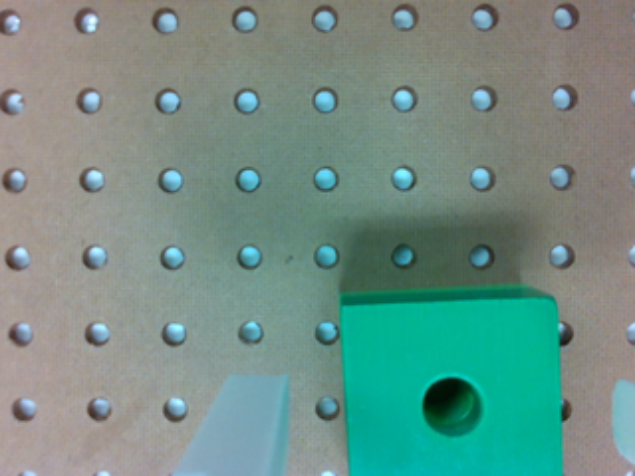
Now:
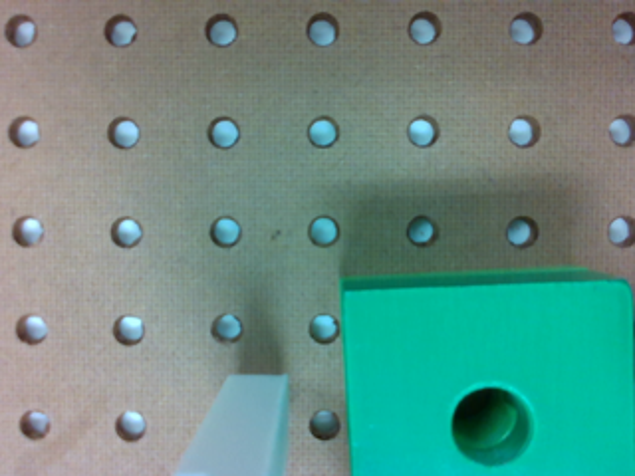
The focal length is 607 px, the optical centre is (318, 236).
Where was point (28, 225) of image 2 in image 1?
[95, 252]
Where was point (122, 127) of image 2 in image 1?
[168, 176]
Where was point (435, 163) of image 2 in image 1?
[413, 203]
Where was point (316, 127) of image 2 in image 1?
[320, 175]
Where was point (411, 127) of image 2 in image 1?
[395, 175]
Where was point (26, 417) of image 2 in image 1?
[92, 403]
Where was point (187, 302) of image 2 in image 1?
[219, 312]
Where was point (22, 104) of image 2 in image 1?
[90, 157]
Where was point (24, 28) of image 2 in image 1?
[91, 98]
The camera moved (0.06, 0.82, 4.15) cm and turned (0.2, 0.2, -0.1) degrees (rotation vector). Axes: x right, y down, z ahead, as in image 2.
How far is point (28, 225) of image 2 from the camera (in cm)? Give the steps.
Match in image 1: (95, 252)
Lens distortion: small
With the camera's turn undone = (95, 252) rotated by (-0.2, -0.2, 0.1) degrees = (93, 254)
Disparity in x = 93 − 28 = 65 px
Pixels from centre = 93 − 318 = -225 px
Depth = (focal length × move right − pixels from centre × move ahead) ÷ disparity = (607 × 0.06 − (-225) × 4.15) ÷ 65 = (36.42 − (-933.75)) ÷ 65 = 970.17 ÷ 65 = 14.9 cm
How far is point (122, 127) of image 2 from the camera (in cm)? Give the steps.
Match in image 1: (168, 176)
Lens distortion: small
With the camera's turn undone = (168, 176) rotated by (-0.2, -0.2, 0.1) degrees = (166, 178)
Disparity in y = 178 − 127 = 51 px
Pixels from centre = 178 − 236 = -58 px
Depth = (focal length × move down − pixels from centre × move ahead) ÷ disparity = (607 × 0.82 − (-58) × 4.15) ÷ 51 = (497.74 − (-240.7)) ÷ 51 = 738.44 ÷ 51 = 14.5 cm
